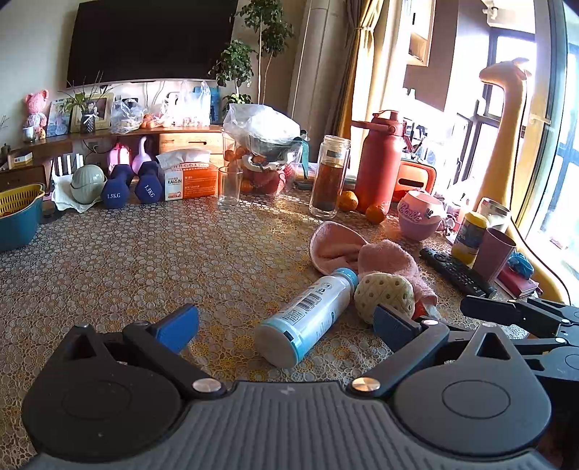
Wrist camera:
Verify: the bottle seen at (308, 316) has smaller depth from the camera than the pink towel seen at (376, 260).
Yes.
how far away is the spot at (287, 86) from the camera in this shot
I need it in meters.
I'd say 1.757 meters.
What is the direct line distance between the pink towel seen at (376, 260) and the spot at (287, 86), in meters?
Around 1.818 meters.
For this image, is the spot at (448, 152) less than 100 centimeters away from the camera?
No.
